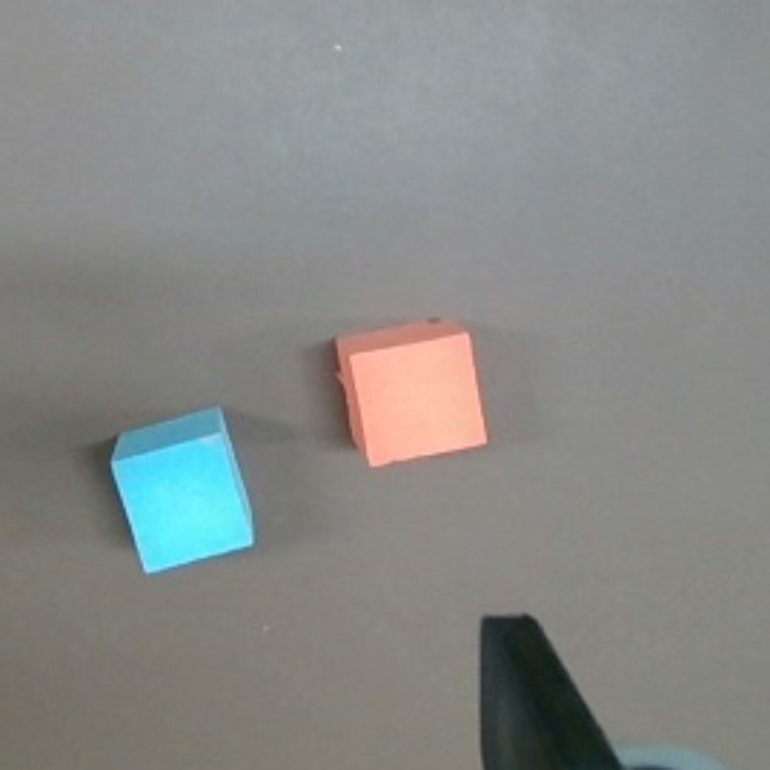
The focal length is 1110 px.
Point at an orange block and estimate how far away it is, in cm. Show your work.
Position in the image: (410, 376)
Edges: (351, 402), (475, 379)
Apparent size = √((475 - 351)² + (402 - 379)²) = 126 px
True size ≈ 6.4 cm
Depth = focal length × true size / apparent size = 1110 × 6.4 / 126 = 56.4 cm
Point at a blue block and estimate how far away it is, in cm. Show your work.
Position in the image: (176, 468)
Edges: (163, 424), (200, 556)
Apparent size = √((200 - 163)² + (556 - 424)²) = 137 px
True size ≈ 7.0 cm
Depth = focal length × true size / apparent size = 1110 × 7.0 / 137 = 56.7 cm
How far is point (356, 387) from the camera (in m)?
0.56
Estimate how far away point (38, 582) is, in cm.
62.2
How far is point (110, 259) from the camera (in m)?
0.61
